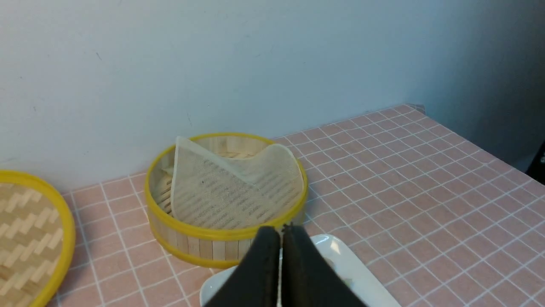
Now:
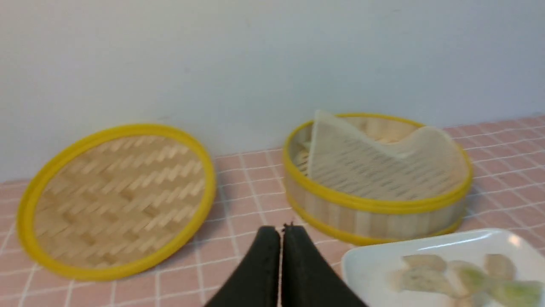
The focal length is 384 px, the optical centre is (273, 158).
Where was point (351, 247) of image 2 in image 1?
[212, 270]
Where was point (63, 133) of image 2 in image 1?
out of view
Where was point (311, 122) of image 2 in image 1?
[173, 147]
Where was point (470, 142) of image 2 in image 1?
[312, 146]
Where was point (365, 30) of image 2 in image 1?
[211, 61]
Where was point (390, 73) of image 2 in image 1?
[239, 95]
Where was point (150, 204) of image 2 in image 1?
[3, 263]
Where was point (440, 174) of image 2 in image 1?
[283, 192]
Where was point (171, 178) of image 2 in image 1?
[24, 230]
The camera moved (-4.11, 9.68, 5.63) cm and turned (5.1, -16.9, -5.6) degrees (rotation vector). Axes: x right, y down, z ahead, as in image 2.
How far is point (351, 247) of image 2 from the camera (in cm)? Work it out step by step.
Match in image 1: (212, 270)
Lens distortion: small
Without the rotation = (212, 270) rotated by (-5.1, 16.9, 5.6) degrees = (313, 306)
Parallax in y = 306 - 247 = 59 px
Pixels from centre = 306 - 158 = 148 px
Depth = (focal length * move down - pixels from centre * move ahead) / parallax = (384 * 9.68 - 148 * 5.63) / 59 = (3717.12 - 833.24) / 59 = 2883.88 / 59 = 48.9 cm
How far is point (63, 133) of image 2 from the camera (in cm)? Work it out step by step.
Match in image 1: out of view, so can't triangulate
Depth by eye: about 59.8 cm
